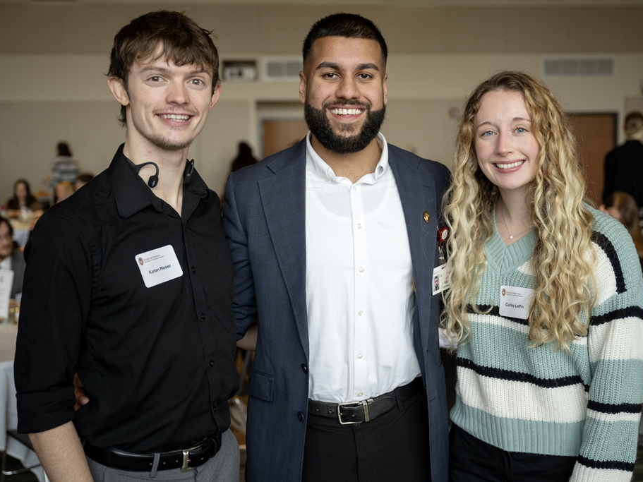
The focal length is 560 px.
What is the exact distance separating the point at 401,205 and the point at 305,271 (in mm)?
383

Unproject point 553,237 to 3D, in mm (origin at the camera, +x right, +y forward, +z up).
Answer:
(639, 1516, 10)

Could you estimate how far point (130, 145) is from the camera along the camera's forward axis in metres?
1.41

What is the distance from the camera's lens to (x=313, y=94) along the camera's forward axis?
1.77m

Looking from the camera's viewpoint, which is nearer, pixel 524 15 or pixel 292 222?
pixel 292 222

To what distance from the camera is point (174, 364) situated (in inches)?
52.7

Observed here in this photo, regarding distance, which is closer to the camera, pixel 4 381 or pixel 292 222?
pixel 292 222

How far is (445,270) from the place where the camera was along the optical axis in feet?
5.71

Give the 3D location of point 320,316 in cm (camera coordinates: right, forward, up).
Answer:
(0, 166, -23)

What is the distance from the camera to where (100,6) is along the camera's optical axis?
932 centimetres

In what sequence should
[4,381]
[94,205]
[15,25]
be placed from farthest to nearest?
[15,25] > [4,381] > [94,205]

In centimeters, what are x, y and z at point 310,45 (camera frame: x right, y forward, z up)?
(-3, 181, 64)

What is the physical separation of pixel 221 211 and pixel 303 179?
0.30 metres

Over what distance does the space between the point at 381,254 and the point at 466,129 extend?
0.47 m

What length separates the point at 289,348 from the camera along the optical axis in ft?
5.34

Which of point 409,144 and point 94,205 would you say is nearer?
point 94,205

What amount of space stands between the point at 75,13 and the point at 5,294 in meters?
7.75

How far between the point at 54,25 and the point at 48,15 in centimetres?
18

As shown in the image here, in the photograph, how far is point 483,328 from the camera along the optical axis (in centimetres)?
160

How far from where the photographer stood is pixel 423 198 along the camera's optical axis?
179cm

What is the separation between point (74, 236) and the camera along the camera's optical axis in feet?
4.02

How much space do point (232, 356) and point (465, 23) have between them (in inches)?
371

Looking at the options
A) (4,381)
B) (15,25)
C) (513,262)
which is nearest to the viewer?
(513,262)
